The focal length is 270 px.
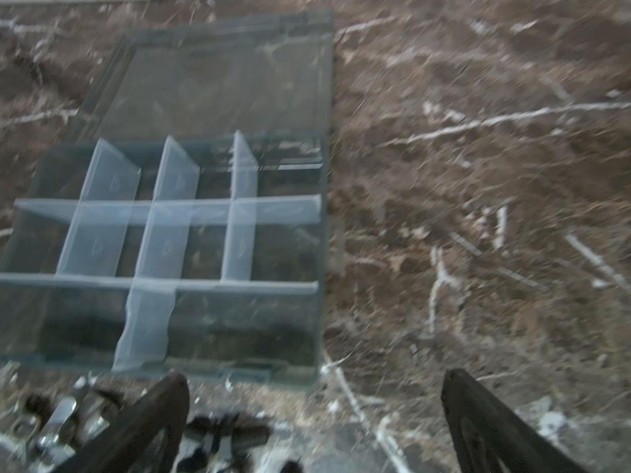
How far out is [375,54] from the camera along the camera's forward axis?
0.321 m

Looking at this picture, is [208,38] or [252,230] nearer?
[252,230]

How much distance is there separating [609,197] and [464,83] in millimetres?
170

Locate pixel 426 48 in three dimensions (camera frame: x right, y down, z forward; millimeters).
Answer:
(132, -209, 315)

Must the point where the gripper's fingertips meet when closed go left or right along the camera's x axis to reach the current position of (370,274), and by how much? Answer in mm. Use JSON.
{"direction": "right", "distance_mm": 50}

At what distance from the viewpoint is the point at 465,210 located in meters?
0.252

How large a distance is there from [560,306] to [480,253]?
2.73 inches

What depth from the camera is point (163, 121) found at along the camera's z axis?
331mm

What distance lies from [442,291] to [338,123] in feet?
0.641

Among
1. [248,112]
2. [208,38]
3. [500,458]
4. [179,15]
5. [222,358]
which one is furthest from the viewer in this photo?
[179,15]

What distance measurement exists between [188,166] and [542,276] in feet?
1.130

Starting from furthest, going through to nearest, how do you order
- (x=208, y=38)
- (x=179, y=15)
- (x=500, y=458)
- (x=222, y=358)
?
(x=179, y=15) > (x=208, y=38) > (x=222, y=358) > (x=500, y=458)

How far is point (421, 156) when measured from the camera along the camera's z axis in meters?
0.274

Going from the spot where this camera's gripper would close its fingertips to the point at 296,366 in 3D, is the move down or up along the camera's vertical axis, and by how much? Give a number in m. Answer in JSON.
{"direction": "down", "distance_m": 0.054}

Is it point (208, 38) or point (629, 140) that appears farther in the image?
point (208, 38)

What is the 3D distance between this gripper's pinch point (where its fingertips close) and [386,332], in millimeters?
150

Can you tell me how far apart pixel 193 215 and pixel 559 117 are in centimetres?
37.5

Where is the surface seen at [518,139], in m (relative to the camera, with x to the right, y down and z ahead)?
(0.204, -0.091, 0.266)

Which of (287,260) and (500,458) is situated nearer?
(500,458)

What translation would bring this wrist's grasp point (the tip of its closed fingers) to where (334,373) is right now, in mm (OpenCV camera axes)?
(16, 58, 130)

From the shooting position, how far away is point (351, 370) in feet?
0.738

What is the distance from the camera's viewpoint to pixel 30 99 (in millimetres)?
375

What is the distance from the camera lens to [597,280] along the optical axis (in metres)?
0.221

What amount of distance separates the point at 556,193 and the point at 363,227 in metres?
0.179

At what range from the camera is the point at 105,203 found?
0.235 meters

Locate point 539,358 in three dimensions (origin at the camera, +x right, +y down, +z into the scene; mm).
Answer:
(177, 90, 210)

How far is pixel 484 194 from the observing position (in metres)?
0.254
